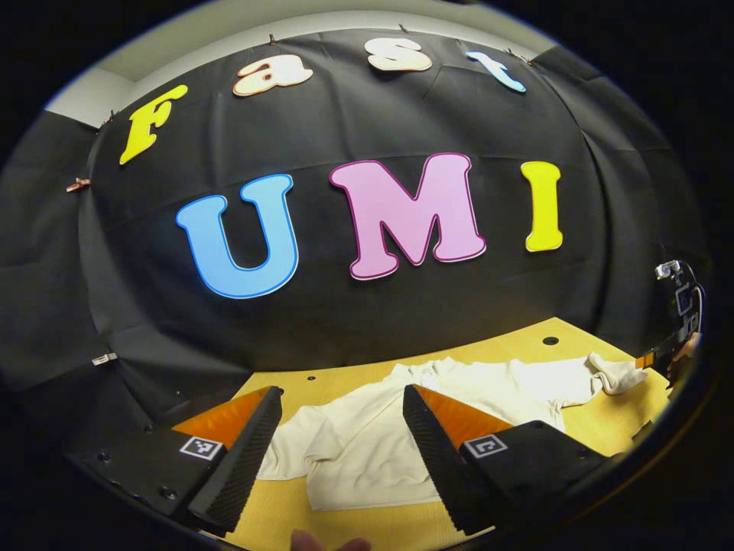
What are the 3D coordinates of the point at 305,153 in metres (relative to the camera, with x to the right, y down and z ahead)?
(-0.137, -0.329, 0.500)

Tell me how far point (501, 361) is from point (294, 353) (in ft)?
2.036

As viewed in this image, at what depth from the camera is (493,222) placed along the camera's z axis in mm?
531

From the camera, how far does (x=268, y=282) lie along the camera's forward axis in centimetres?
56.6

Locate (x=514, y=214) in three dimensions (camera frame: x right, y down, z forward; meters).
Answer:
(0.374, -0.171, 0.518)

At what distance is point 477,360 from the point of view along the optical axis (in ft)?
2.026

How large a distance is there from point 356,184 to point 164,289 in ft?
2.141

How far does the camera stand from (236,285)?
0.558 m

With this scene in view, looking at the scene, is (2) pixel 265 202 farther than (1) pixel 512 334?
No

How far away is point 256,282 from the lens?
22.16 inches

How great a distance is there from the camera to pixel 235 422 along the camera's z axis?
0.084 metres

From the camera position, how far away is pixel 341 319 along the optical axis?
63.2cm

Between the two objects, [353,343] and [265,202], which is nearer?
[265,202]

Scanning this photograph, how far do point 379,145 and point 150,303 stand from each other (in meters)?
0.859

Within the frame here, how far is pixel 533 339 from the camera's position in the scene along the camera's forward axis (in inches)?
24.89

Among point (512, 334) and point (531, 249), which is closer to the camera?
point (531, 249)

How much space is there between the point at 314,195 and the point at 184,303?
52.3 cm

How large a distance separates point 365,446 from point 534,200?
0.736m

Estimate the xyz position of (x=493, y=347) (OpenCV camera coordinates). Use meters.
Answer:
(0.399, 0.247, 0.662)

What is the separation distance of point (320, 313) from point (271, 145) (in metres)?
0.506

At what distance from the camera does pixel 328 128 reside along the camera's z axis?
1.600 ft
